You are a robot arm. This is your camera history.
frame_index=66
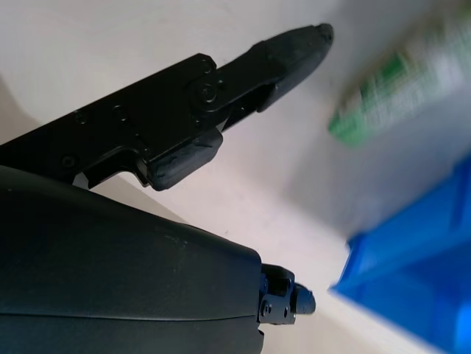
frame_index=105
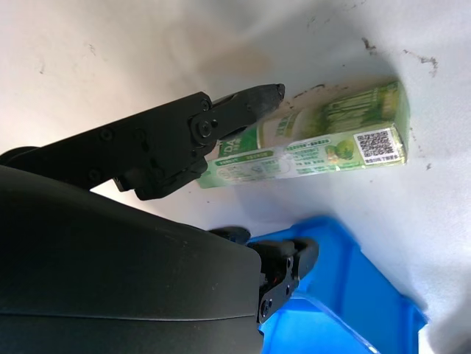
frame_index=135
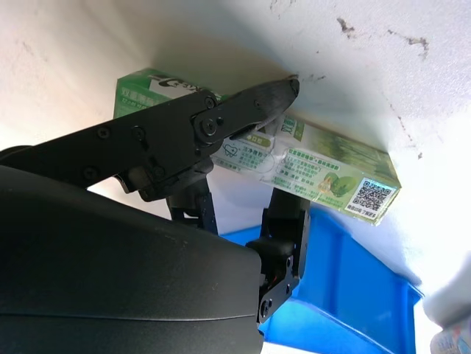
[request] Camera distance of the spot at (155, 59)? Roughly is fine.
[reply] approx. 15 cm
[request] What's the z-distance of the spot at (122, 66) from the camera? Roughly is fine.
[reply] approx. 15 cm
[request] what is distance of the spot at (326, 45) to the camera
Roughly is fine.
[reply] approx. 12 cm
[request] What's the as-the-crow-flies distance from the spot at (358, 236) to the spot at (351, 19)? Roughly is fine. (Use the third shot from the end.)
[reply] approx. 24 cm
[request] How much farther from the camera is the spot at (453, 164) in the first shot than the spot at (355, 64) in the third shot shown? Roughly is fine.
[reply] 11 cm
